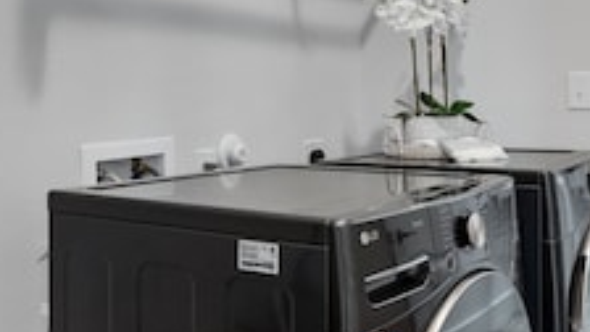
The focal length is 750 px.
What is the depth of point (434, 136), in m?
2.090
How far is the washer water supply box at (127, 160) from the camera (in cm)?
166.4
